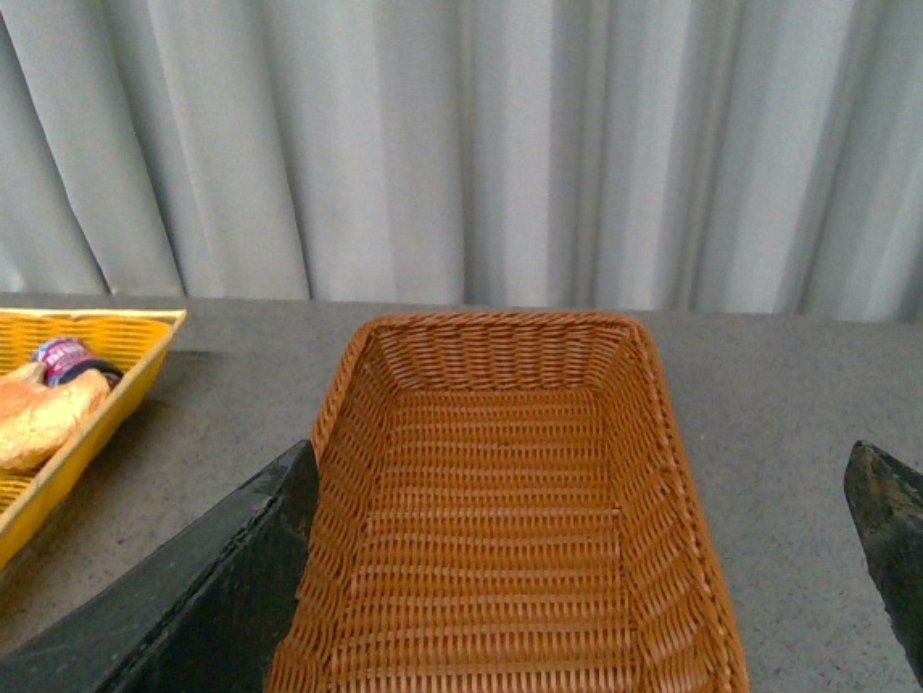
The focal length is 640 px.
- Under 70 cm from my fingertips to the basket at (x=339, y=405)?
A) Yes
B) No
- A
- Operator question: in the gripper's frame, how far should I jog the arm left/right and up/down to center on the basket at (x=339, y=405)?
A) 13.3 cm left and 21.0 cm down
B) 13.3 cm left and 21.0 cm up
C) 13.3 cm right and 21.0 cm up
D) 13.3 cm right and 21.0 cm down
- A
